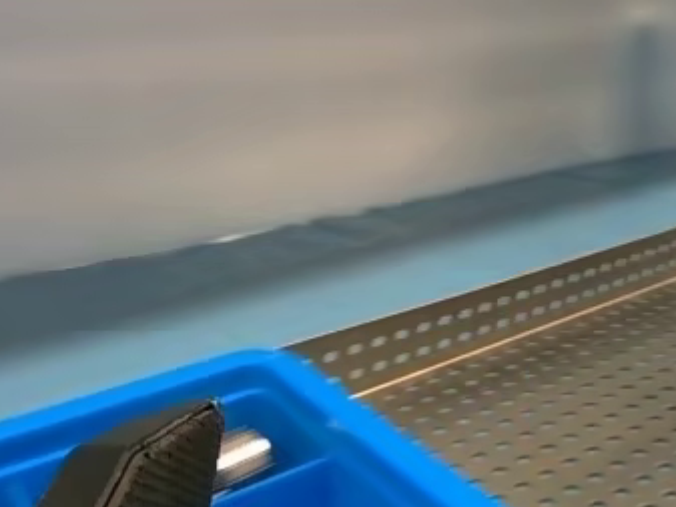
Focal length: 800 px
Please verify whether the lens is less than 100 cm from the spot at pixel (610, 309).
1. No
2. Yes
2.
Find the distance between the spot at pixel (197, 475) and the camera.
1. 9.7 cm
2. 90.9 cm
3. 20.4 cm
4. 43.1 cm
1.
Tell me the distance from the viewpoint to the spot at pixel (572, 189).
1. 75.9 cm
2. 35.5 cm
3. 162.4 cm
1.
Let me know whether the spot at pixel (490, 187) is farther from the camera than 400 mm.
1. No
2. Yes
2.
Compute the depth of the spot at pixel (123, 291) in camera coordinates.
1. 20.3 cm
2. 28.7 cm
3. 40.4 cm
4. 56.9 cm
4.
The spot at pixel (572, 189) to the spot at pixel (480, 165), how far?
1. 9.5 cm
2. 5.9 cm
1.
